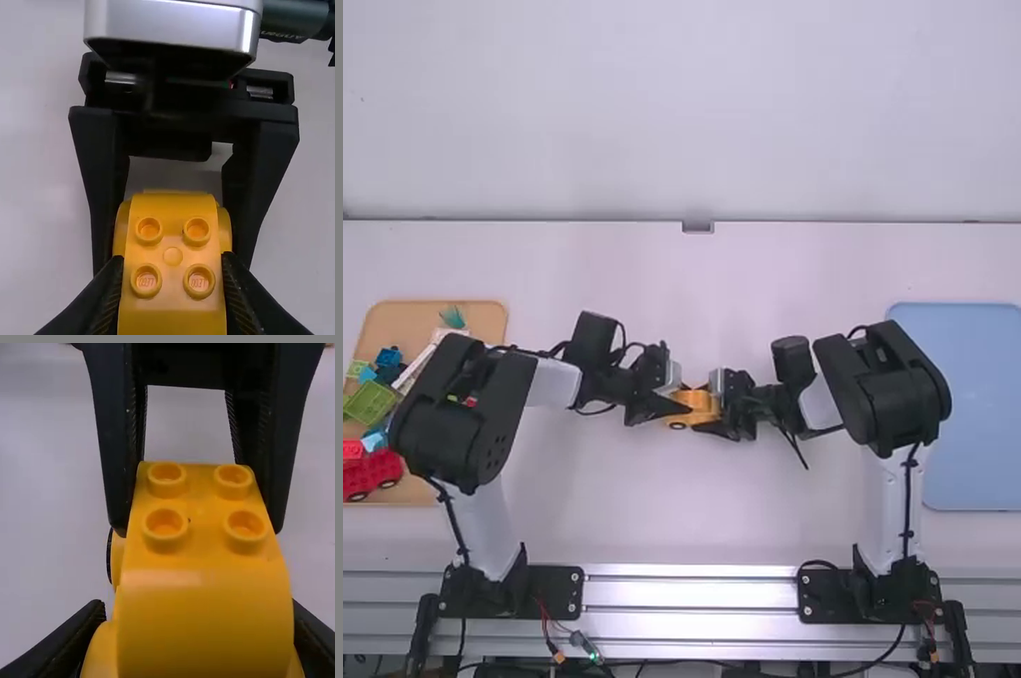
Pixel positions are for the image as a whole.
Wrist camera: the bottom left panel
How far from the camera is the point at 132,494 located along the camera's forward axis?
0.072 meters

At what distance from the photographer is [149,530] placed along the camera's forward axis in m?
0.061

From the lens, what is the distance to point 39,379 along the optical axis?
29.0 centimetres

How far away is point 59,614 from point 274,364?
11.5 cm

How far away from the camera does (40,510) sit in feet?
0.513

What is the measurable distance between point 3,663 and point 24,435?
16.5cm

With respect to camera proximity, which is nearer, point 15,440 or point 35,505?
point 35,505

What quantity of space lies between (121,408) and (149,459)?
0.123 meters

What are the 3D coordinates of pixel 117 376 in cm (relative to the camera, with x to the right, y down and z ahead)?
(-1.1, -3.1, 6.4)

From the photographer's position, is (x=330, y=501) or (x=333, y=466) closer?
(x=330, y=501)

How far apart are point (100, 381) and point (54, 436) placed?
165 mm

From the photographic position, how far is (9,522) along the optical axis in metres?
0.151

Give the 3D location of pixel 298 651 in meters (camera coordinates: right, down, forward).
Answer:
(0.030, 0.032, 0.059)

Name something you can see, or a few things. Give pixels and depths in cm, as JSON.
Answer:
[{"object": "top block", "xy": [205, 574], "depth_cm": 5.6}]

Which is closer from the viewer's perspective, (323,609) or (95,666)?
(95,666)

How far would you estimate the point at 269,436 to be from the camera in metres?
0.066

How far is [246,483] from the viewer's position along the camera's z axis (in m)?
0.069

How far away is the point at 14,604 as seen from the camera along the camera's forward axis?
11.8cm
